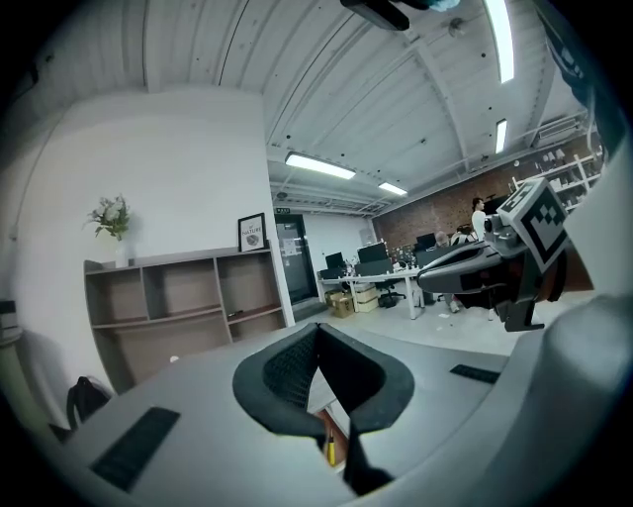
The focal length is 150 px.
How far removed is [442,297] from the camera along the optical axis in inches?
109.15

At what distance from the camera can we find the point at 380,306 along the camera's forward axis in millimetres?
3615

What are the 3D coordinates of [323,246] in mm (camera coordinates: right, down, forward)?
(312, -182, 5355)

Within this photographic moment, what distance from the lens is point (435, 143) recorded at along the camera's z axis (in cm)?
249.4

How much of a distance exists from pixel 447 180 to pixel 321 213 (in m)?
4.99

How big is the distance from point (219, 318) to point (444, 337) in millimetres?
2600

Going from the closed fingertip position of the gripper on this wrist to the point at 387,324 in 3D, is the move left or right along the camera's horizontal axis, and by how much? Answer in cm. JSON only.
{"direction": "right", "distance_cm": 137.9}

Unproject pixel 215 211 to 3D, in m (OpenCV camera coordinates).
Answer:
(-0.638, -0.253, 0.835)

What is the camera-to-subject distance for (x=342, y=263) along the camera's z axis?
4.07m

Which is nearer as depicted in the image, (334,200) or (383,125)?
(383,125)

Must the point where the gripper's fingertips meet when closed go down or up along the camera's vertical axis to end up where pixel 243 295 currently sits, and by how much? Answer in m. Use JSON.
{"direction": "down", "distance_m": 0.217}

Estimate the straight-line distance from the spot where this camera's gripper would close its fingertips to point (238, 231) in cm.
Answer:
92.2

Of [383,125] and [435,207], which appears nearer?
[383,125]

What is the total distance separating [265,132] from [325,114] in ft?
3.17

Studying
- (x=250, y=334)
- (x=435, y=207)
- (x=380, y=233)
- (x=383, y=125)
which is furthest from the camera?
(x=380, y=233)

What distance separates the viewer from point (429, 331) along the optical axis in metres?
1.81

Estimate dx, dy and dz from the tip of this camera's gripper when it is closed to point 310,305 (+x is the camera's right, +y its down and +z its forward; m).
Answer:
(-0.171, 1.668, 4.452)

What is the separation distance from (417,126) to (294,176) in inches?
112.51

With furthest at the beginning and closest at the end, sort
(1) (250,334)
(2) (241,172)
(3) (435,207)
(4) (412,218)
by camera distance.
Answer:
(4) (412,218), (3) (435,207), (2) (241,172), (1) (250,334)

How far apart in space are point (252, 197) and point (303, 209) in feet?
12.95

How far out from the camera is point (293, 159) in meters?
2.00

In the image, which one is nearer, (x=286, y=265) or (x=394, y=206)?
(x=286, y=265)

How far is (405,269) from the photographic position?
8.421 ft

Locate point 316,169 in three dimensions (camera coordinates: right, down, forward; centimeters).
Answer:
(3.0, -139.4, 237.8)

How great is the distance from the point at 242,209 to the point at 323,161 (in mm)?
1839

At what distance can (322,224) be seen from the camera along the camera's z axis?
5.54m

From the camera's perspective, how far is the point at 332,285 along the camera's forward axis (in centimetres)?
506.8
